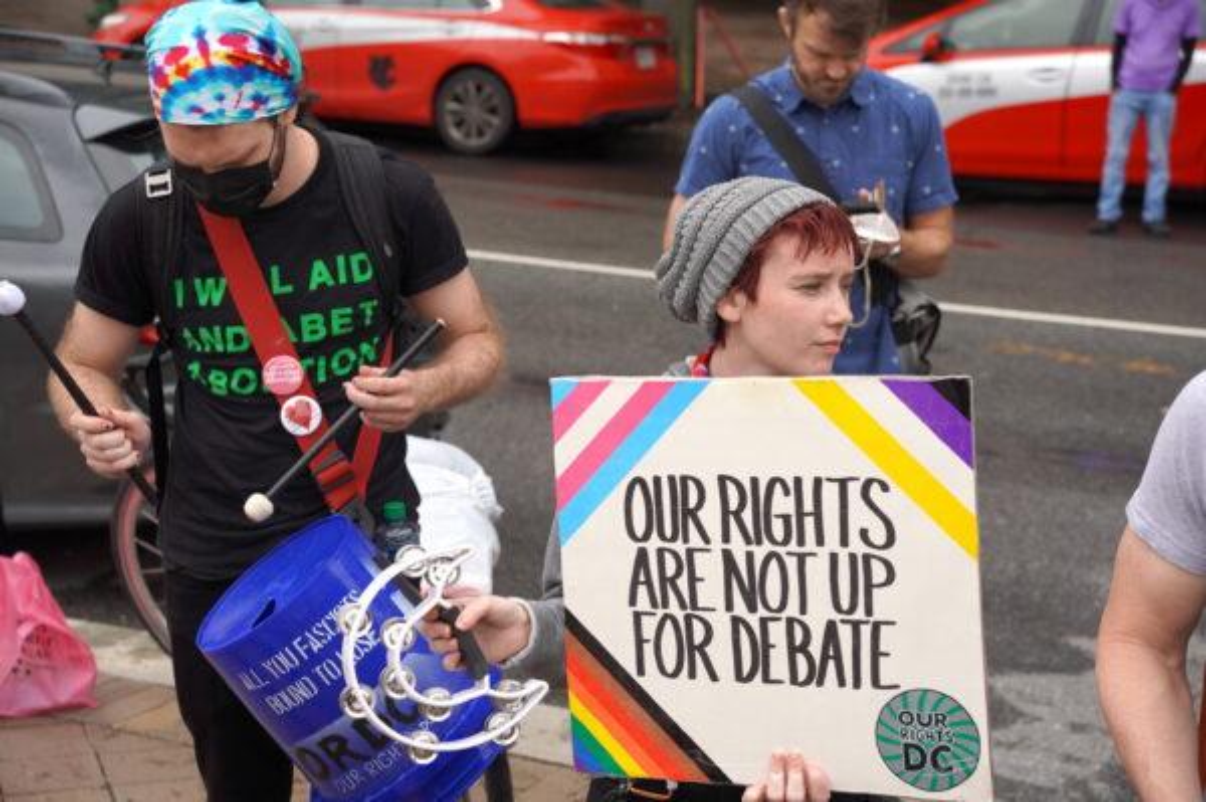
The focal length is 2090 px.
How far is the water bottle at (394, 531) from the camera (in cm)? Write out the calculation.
Edge pixels: (393, 500), (393, 561)
Actual span ≈ 11.0 cm
Span in pixels = 561 − 500 = 61 px
Distance from the camera = focal length × actual span / span in pixels = 2090 × 11.0 / 61 = 376.9 cm
